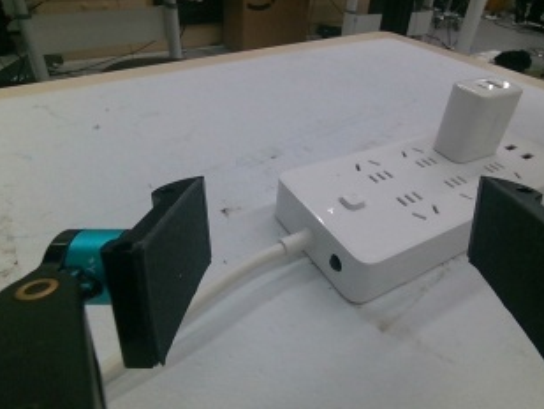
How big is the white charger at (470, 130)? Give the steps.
True size ~ 6.1 cm
Endpoints: (458, 163), (492, 78)
Size in pixels = sqrt((492 - 458)**2 + (163 - 78)**2) = 92 px
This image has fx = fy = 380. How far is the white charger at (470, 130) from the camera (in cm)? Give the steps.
Distance = focal length * true size / size in pixels = 380 * 6.1 / 92 = 25.2 cm
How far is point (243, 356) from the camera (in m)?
0.166
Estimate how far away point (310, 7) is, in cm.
270.5
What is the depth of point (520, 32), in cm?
333.5
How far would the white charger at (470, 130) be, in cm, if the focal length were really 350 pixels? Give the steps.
Distance = focal length * true size / size in pixels = 350 * 6.1 / 92 = 23.2 cm
